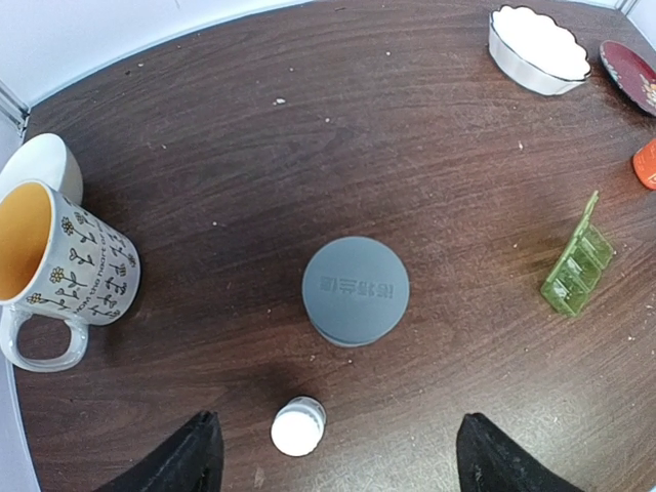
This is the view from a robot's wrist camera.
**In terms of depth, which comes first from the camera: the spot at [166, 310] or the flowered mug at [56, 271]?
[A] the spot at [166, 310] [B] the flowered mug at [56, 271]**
[B] the flowered mug at [56, 271]

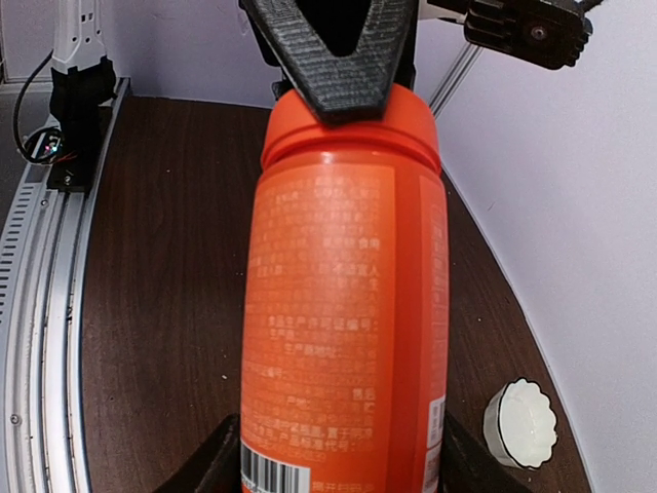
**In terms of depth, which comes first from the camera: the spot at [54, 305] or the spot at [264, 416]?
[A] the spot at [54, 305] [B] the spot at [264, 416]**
[B] the spot at [264, 416]

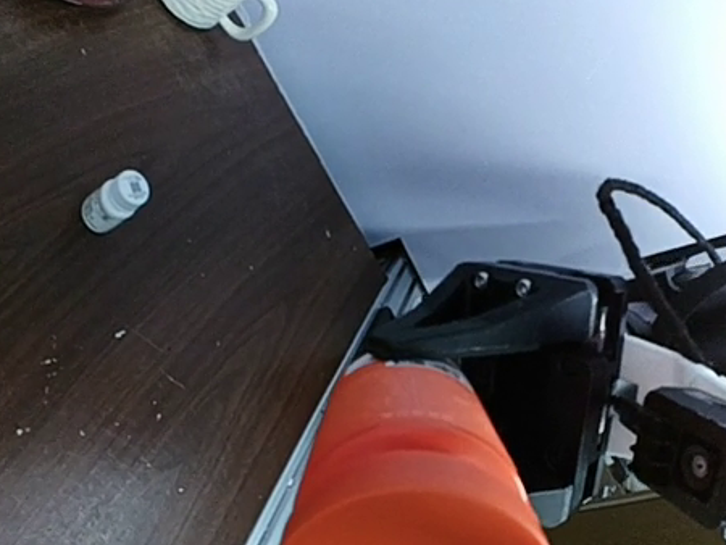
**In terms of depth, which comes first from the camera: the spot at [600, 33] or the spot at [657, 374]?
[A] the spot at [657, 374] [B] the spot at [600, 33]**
[A] the spot at [657, 374]

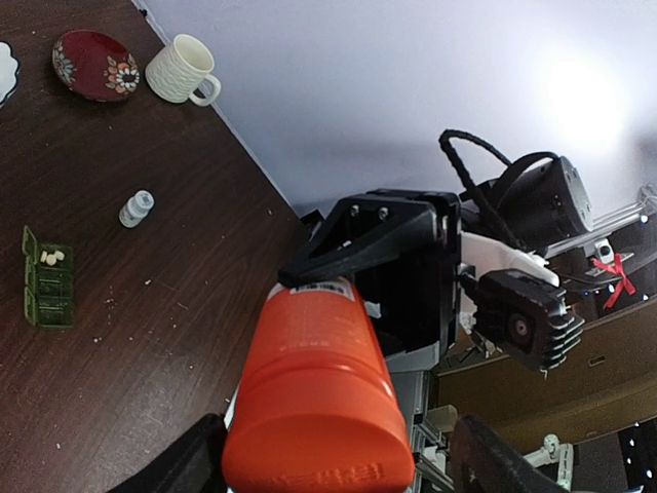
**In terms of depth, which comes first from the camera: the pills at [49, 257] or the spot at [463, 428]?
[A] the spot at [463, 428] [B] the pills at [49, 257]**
[A] the spot at [463, 428]

